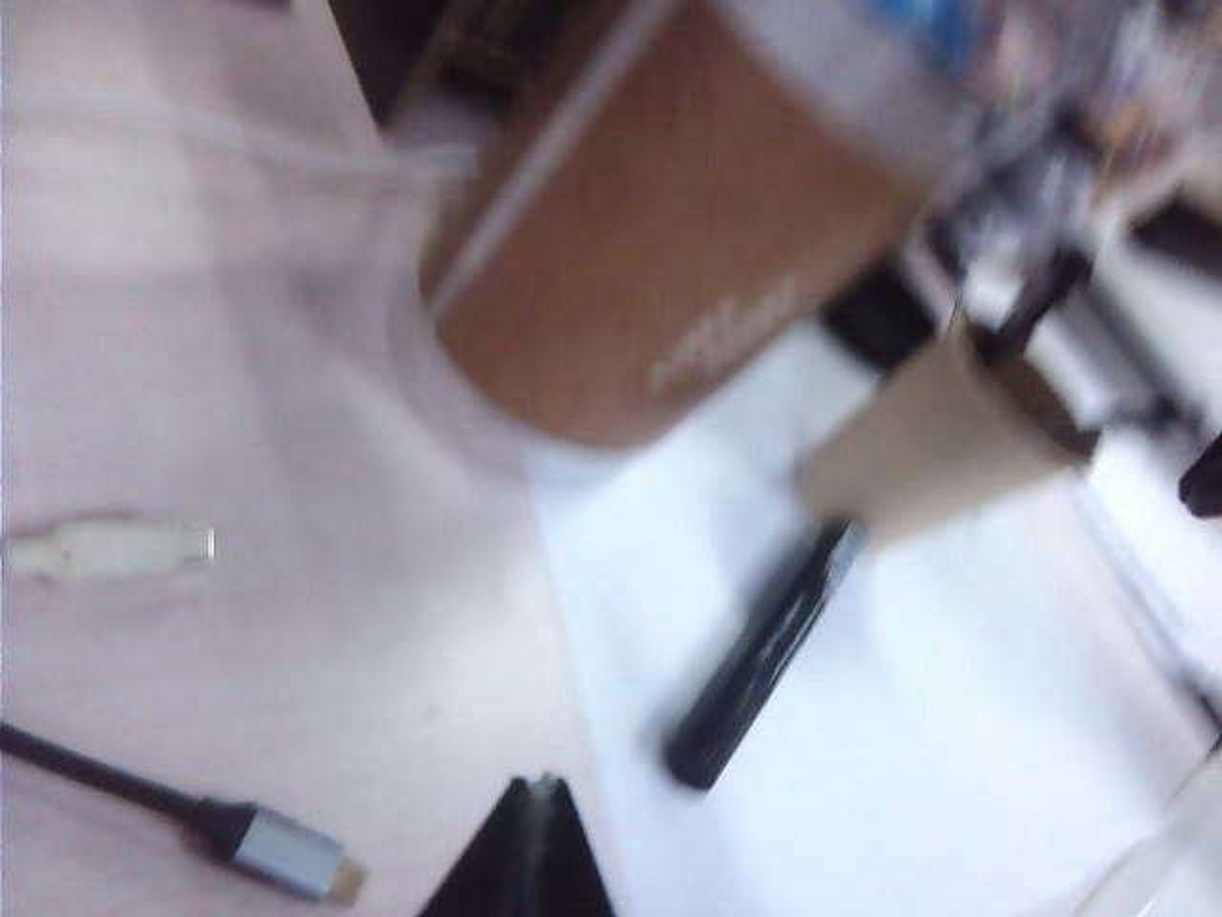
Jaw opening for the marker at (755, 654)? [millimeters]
18 mm

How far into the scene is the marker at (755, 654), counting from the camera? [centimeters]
27.8 cm

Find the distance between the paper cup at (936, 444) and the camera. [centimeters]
30.9 cm

